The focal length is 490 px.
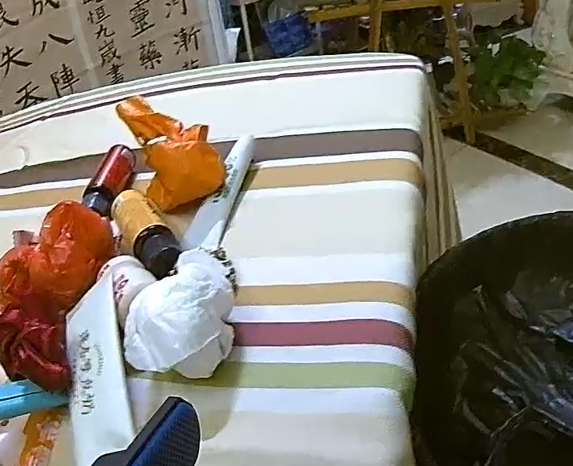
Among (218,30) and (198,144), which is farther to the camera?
(218,30)

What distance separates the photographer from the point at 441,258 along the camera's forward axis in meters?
0.303

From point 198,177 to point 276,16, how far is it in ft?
4.501

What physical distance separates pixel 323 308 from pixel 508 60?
1436mm

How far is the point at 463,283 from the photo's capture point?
30.8cm

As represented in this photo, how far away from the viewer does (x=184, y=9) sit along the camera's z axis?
1087 millimetres

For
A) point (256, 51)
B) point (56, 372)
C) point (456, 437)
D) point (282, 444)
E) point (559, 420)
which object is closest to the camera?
point (282, 444)

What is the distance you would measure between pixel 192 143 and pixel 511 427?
0.261 m

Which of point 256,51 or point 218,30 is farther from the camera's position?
point 256,51

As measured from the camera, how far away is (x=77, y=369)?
176mm

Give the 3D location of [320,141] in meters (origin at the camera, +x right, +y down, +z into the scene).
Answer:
(0.021, -0.059, 0.310)

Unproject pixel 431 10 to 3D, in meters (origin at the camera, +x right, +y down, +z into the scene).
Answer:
(0.404, -0.680, 1.309)

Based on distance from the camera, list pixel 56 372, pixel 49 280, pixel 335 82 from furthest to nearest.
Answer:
pixel 335 82, pixel 49 280, pixel 56 372

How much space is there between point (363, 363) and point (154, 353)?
0.076m

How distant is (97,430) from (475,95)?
147.3cm

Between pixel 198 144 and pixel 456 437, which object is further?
pixel 456 437

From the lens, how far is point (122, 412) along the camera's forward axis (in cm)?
15.3

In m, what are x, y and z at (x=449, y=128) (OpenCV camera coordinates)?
(0.530, -0.356, 1.528)

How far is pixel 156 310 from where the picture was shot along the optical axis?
0.169 m

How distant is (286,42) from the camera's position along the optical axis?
59.58 inches

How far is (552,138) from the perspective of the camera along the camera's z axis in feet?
4.534

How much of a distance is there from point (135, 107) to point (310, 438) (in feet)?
0.713

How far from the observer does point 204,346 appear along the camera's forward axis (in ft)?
0.550
